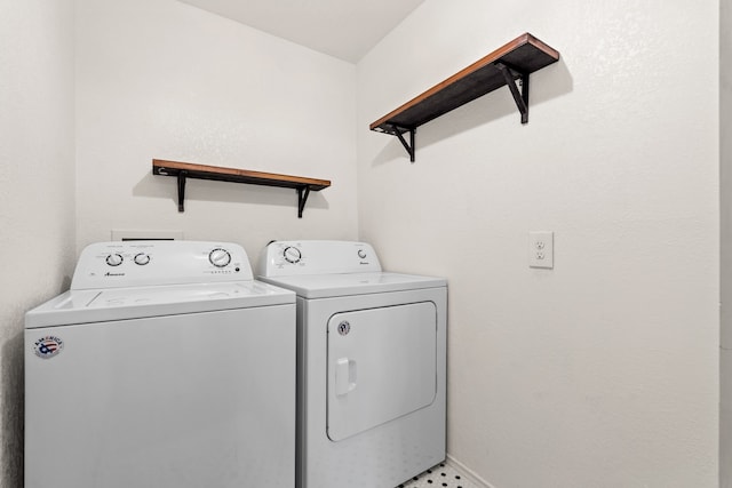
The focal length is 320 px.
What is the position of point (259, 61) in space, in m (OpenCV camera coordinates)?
(-0.64, -1.09, 1.93)

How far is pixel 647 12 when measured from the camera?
0.91 m

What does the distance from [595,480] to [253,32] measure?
2.59 meters

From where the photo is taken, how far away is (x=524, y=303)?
123 centimetres

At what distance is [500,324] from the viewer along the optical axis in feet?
4.31

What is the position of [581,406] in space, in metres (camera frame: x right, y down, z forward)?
(0.71, 0.53, 1.06)

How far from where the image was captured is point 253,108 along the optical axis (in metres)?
1.91

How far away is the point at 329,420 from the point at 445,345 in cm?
63

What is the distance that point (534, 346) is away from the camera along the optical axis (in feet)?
3.93

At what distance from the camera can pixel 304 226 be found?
82.2 inches

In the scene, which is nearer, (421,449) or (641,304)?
(641,304)

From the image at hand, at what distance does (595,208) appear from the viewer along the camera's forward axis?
1029mm

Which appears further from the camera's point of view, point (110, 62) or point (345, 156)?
point (345, 156)

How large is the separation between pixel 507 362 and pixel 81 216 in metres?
1.99

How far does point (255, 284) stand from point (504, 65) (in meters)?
1.30

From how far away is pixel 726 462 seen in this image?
756 mm

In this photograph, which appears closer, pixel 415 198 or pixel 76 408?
pixel 76 408

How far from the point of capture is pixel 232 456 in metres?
1.03

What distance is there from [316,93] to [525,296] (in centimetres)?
177

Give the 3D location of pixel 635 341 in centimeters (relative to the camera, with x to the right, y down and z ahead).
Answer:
(78, 28, 94)

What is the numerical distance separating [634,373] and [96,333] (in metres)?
1.51

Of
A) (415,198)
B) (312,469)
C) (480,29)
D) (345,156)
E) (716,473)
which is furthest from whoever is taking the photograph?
(345,156)

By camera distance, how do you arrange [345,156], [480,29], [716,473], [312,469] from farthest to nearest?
[345,156] → [480,29] → [312,469] → [716,473]
